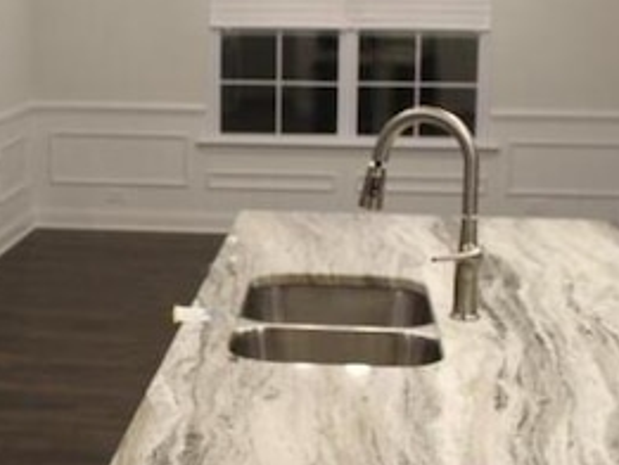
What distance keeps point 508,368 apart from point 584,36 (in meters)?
6.11

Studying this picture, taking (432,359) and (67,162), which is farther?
(67,162)

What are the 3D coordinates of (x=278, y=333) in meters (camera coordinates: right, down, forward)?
(-0.07, 0.21, 2.65)

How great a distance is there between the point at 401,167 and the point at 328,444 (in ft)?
21.1

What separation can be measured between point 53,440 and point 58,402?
1.38 ft

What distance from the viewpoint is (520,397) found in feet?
7.16

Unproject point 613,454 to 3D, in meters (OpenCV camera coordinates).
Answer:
(0.44, 0.33, 1.94)

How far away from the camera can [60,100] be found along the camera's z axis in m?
8.24

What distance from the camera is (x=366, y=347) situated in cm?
269

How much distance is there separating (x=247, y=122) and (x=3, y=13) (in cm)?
181

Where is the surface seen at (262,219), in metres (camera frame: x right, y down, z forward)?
(-0.14, -0.04, 3.71)

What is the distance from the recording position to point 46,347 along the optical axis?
553 centimetres

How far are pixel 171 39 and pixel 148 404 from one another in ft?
20.8

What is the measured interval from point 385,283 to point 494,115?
5.32 m

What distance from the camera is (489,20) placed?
810cm

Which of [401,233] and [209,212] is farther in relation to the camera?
[209,212]

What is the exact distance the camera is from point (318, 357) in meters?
2.71

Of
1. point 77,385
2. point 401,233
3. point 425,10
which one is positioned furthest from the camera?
point 425,10

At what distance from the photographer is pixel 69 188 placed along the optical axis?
8.35 meters

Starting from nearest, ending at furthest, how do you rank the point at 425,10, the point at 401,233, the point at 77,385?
the point at 401,233 < the point at 77,385 < the point at 425,10

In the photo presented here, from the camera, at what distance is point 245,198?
8.36m

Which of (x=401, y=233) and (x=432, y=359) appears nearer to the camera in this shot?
(x=432, y=359)

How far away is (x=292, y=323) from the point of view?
2.95m
